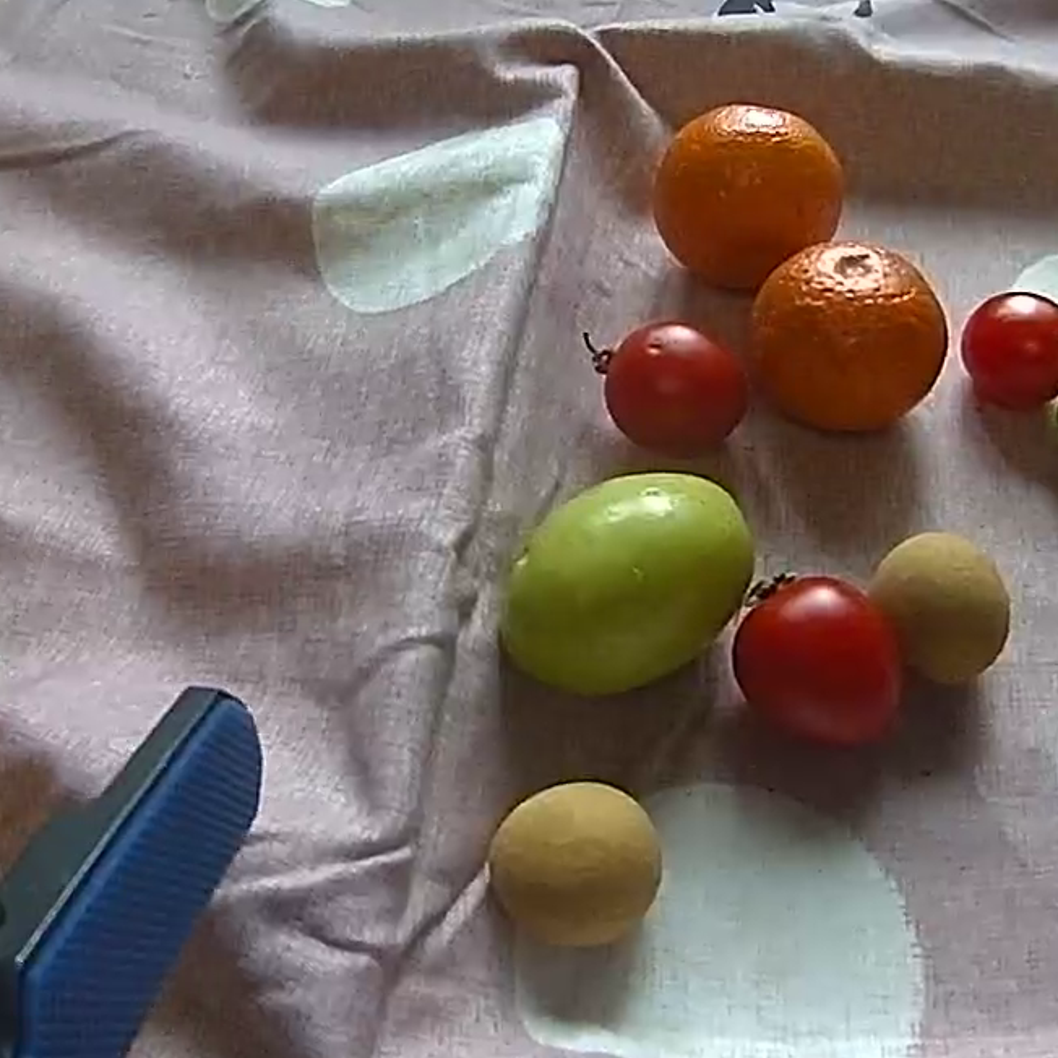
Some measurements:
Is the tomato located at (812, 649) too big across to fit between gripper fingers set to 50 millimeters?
Nope.
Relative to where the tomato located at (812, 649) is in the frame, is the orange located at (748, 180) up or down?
up
